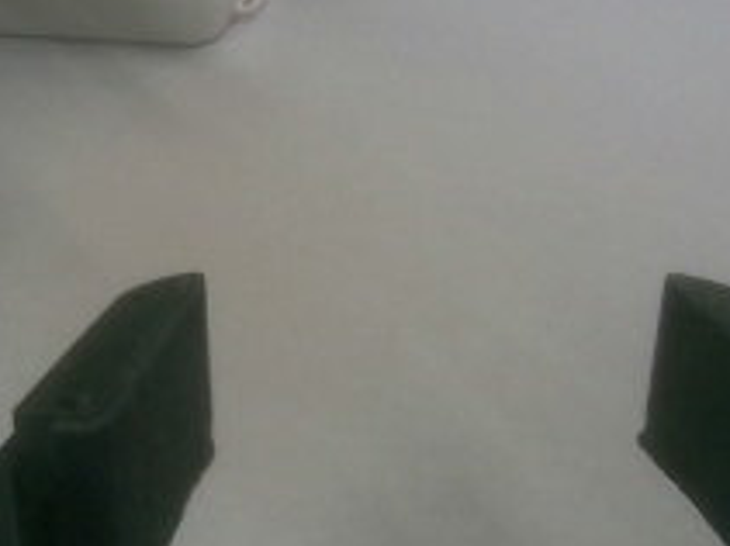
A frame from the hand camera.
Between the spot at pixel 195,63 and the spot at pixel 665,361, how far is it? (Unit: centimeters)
Around 25.9 cm, point to point.
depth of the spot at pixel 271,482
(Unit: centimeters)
It's about 18.5 cm away.
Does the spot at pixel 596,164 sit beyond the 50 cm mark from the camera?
No.
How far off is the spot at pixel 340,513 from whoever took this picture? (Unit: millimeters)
The spot at pixel 340,513 sits about 178 mm away.
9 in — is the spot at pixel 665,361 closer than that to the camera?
Yes.
